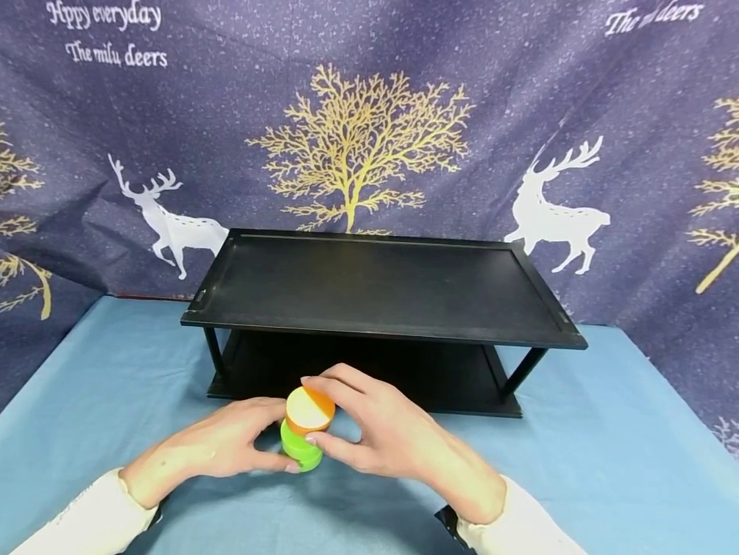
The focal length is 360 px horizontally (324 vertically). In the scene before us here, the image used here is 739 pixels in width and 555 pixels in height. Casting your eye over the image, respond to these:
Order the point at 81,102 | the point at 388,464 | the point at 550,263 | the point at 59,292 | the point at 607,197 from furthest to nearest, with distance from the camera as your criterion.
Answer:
the point at 550,263 → the point at 607,197 → the point at 59,292 → the point at 81,102 → the point at 388,464

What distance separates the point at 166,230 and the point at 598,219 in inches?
27.18

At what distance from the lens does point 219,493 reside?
410mm

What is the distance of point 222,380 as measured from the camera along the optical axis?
530 millimetres

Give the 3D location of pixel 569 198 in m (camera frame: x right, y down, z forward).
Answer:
(0.295, -0.131, 0.581)

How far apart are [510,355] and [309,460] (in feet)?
1.252

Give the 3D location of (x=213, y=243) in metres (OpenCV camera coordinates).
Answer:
(-0.266, -0.065, 0.591)

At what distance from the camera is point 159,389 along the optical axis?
20.00 inches

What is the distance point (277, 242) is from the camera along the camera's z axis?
553 millimetres

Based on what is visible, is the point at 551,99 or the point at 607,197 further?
the point at 607,197

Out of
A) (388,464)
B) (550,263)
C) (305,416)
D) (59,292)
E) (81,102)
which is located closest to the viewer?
(388,464)

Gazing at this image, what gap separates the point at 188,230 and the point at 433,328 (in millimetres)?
429

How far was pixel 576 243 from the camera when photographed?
24.98 inches

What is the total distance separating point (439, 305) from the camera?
1.550 feet

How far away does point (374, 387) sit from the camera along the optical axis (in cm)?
36.4

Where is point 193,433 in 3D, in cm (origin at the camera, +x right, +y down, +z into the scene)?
(-18.8, 18.7, 36.8)

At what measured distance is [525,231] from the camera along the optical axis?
618 mm

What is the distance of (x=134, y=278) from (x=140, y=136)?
327 mm

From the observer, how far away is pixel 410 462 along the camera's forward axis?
334mm

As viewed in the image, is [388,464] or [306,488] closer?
[388,464]

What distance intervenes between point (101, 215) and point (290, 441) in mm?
483

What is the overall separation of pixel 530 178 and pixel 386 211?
216mm

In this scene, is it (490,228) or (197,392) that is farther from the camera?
(490,228)
